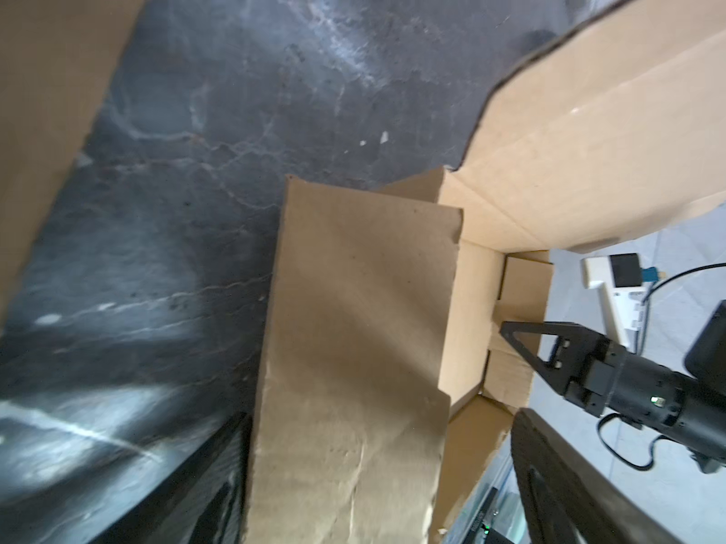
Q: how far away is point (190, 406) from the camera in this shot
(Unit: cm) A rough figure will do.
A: 10 cm.
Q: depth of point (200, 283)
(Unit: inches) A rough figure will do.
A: 4 in.
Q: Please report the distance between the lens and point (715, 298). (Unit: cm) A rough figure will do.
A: 51 cm.
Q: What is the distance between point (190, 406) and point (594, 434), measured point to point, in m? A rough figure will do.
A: 0.81 m.
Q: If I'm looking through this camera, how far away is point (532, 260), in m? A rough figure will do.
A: 0.31 m.
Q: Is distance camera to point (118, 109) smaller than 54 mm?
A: No.
